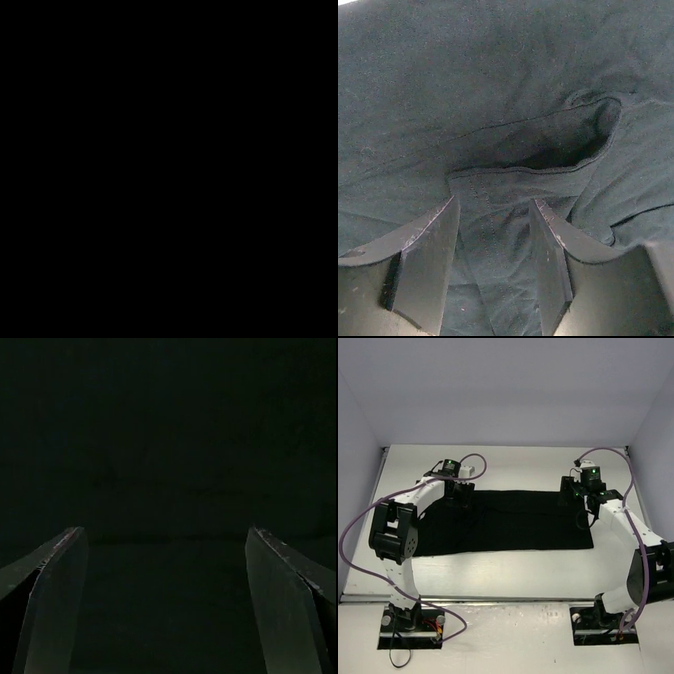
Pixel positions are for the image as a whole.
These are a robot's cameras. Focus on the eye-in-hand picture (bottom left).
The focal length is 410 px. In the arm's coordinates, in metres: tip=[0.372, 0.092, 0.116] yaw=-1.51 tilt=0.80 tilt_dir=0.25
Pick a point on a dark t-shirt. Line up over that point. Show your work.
Dark t-shirt: pixel (147, 409)
Spot straight below the gripper: (200, 498)
Offset right in the image ≈ -0.035 m
Offset up in the image ≈ 0.057 m
Image right, in the arm's axes = (cos(yaw), sin(yaw)) = (cos(-1.51), sin(-1.51)) = (0.061, -0.998)
Image up, in the arm's axes = (-sin(yaw), cos(yaw)) = (0.998, 0.061)
Move = offset right · image right + offset up · image up = -0.035 · (0.061, -0.998) + 0.057 · (0.998, 0.061) = (0.055, 0.038) m
Target = tip + move = (0.372, 0.092) + (0.055, 0.038) = (0.427, 0.130) m
Length of the move = √(0.055² + 0.038²) = 0.067 m
Lined up before moving (within 0.02 m)? 0.067 ≥ 0.02, so no
